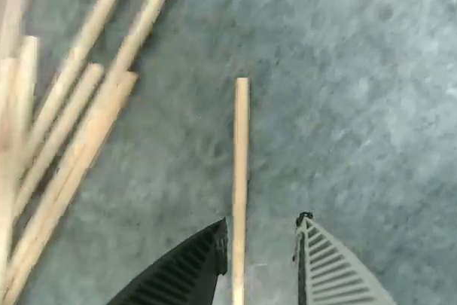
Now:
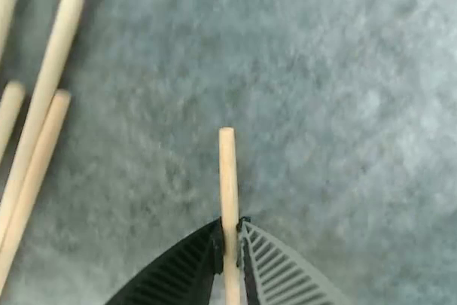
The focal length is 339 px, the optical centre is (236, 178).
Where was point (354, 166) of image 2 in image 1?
[349, 139]
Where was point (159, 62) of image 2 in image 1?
[206, 51]
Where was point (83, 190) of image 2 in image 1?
[131, 156]
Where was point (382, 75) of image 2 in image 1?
[369, 66]
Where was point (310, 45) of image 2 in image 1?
[316, 42]
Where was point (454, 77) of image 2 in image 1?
[423, 68]
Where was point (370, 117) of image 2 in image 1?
[362, 99]
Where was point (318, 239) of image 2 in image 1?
[324, 208]
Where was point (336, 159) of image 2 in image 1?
[337, 133]
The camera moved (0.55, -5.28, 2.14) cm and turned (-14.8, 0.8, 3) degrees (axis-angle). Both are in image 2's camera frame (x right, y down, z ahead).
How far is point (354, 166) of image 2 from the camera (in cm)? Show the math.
Same point in image 1: (349, 139)
Lens distortion: small
Without the rotation = (349, 139) rotated by (14.8, -0.8, -3) degrees = (347, 40)
Parallax in y = 40 - 166 = -126 px
Pixels from centre = 40 - 178 = -138 px
Depth = (focal length * move down - pixels from centre * move ahead) / parallax = (339 * (-5.28) - (-138) * 2.14) / (-126) = (-1789.92 - (-295.32)) / (-126) = -1494.6 / (-126) = 11.9 cm
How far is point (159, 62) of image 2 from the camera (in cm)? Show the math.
Same point in image 1: (206, 51)
Lens distortion: small
Without the rotation = (206, 51) rotated by (14.8, -0.8, -3) degrees = (186, -60)
Parallax in y = -60 - 62 = -122 px
Pixels from centre = -60 - 178 = -238 px
Depth = (focal length * move down - pixels from centre * move ahead) / parallax = (339 * (-5.28) - (-238) * 2.14) / (-122) = (-1789.92 - (-509.32)) / (-122) = -1280.6 / (-122) = 10.5 cm
